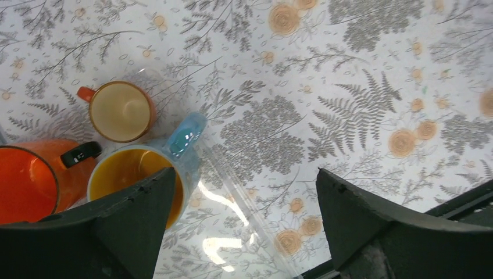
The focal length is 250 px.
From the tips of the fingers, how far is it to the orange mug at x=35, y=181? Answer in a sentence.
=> The distance from the fingertips to the orange mug at x=35, y=181 is 30.3 centimeters.
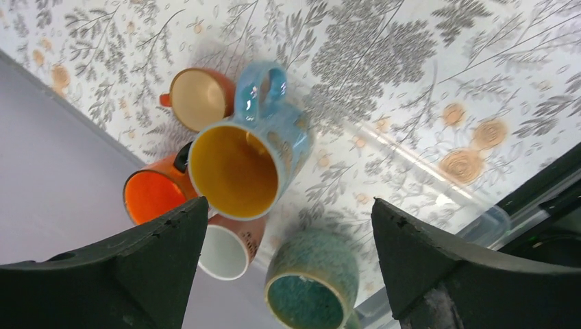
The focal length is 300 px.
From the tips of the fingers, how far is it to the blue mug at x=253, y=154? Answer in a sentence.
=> The distance from the fingertips to the blue mug at x=253, y=154 is 19.9 centimeters.
